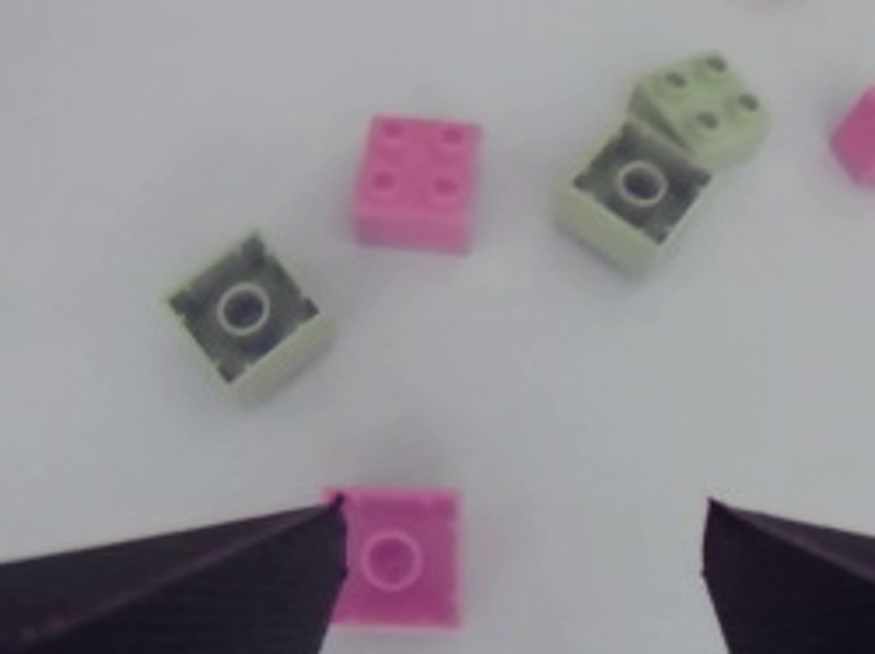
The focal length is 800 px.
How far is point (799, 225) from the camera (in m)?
0.238
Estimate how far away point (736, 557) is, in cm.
10.3
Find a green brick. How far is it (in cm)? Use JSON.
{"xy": [694, 99], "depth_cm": 22.8}
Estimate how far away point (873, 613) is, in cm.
6.8
